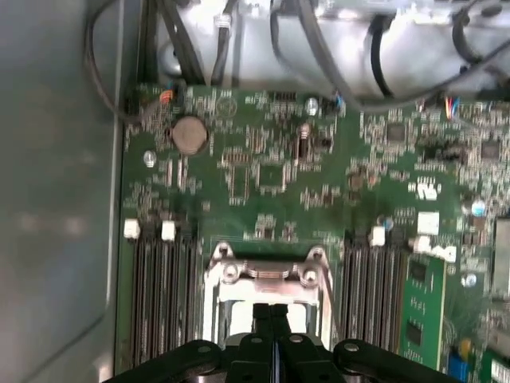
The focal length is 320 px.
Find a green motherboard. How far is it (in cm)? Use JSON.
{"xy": [276, 175], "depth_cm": 18.8}
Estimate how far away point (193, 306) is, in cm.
18.7
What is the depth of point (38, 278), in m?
0.121
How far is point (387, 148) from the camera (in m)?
0.189
